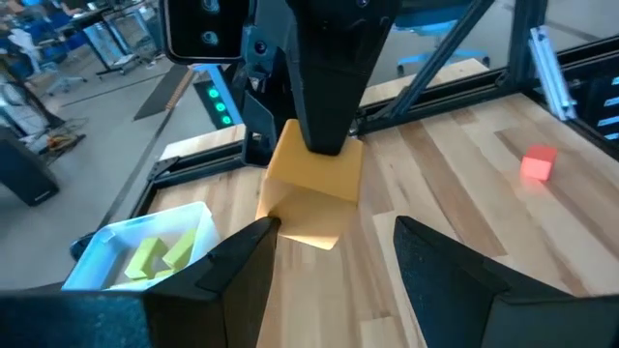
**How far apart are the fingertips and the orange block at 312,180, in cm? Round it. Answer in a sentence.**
The distance from the fingertips to the orange block at 312,180 is 2 centimetres.

